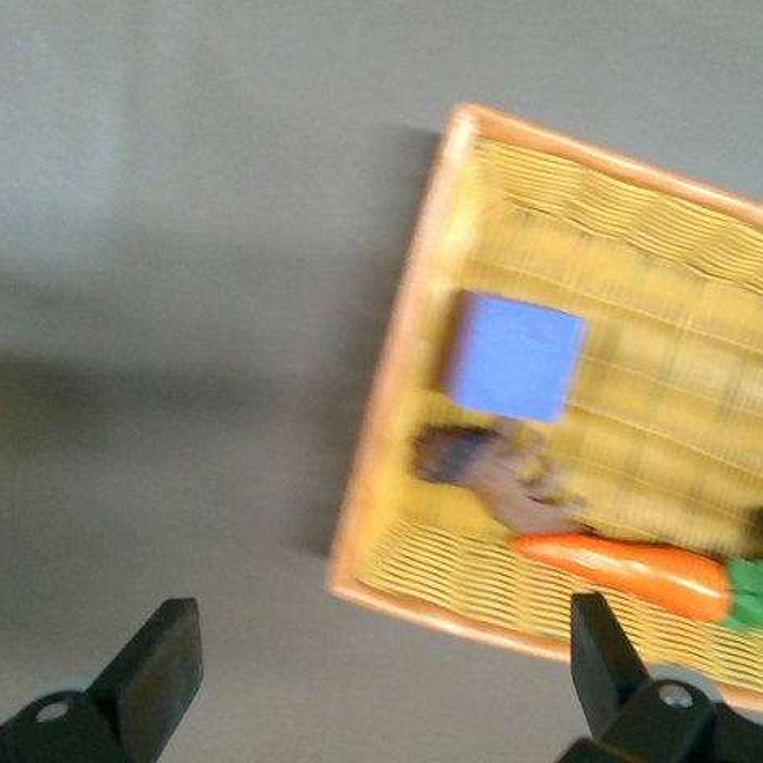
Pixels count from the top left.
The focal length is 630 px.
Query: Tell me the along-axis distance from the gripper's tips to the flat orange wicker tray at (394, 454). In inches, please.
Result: 8.4
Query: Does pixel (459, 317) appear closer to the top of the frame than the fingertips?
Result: yes
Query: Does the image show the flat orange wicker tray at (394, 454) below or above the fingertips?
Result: above
